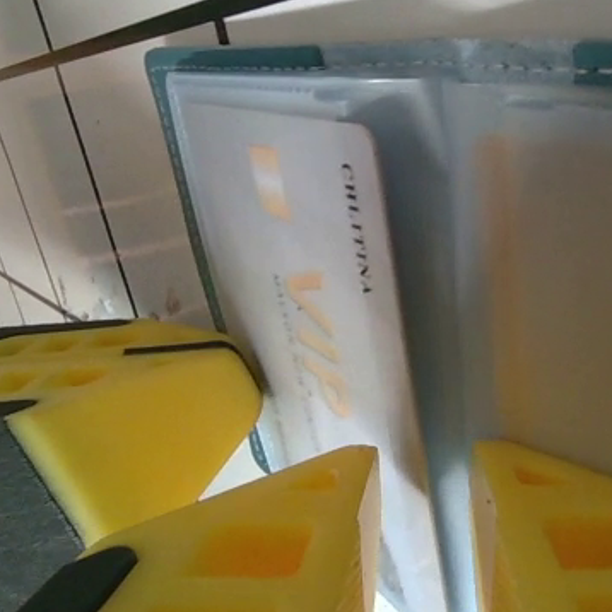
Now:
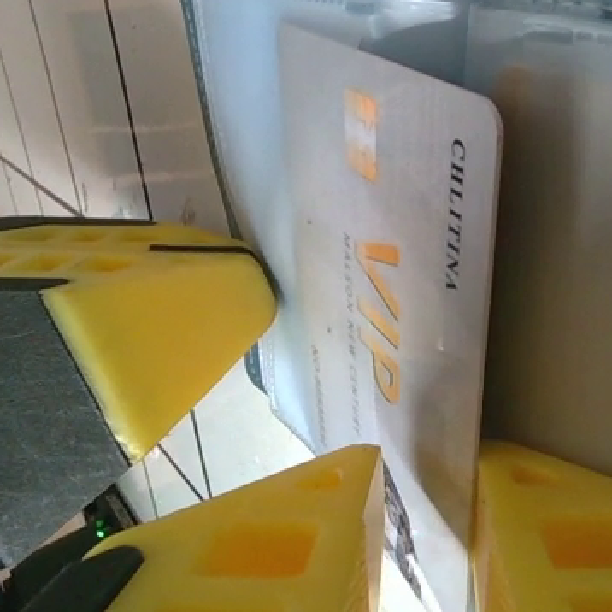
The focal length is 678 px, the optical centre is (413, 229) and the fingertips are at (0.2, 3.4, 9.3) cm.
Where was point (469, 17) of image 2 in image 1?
[442, 93]
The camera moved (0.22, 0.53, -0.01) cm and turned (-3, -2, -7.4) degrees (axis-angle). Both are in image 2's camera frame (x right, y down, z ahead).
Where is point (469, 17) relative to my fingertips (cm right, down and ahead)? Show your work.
Match in image 1: (442, 93)
Lens distortion: small
Without the rotation = (442, 93) rotated by (3, 2, 7.4) degrees = (486, 62)
Shift in y = 62 − 17 = 45 px
Pixels from centre = 62 − 229 = -167 px
Depth = (focal length × move down − pixels from centre × move ahead) ÷ shift = (678 × 0.53 − (-167) × (-0.01)) ÷ 45 = (359.34 − 1.67) ÷ 45 = 357.67 ÷ 45 = 7.9 cm
Right of the camera = (x − centre x) × depth ÷ focal length = (469 − 413) × 7.9 ÷ 678 = 0.7 cm
Down from the camera = (y − centre y) × depth ÷ focal length = (17 − 229) × 7.9 ÷ 678 = -2.5 cm
From the fingertips = (right, down, depth) − fingertips = (0.7, -2.5, 7.9) − (0.2, 3.4, 9.3) = (0.5, -5.9, -1.4) cm
If I closed now, would that point be between the fingertips? no
